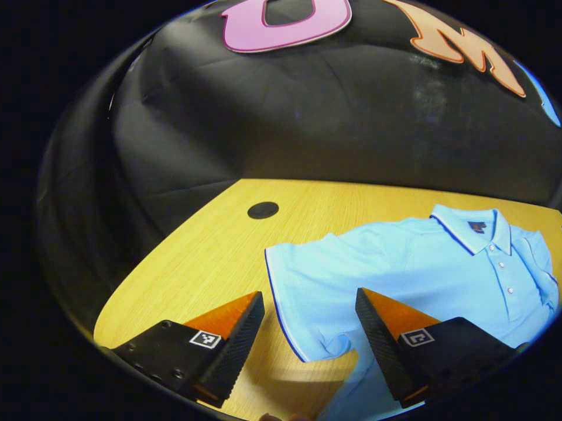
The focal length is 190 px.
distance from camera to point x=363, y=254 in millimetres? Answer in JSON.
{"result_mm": 178}
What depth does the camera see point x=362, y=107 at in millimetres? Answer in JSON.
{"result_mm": 234}
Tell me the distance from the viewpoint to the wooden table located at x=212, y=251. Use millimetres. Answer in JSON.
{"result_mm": 221}
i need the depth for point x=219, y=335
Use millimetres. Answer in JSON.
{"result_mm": 71}
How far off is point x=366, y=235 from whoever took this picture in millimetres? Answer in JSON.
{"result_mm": 199}
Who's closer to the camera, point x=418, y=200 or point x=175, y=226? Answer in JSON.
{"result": "point x=418, y=200"}
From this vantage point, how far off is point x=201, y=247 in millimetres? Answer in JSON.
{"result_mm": 231}
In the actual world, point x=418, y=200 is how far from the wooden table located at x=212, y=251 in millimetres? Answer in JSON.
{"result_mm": 326}
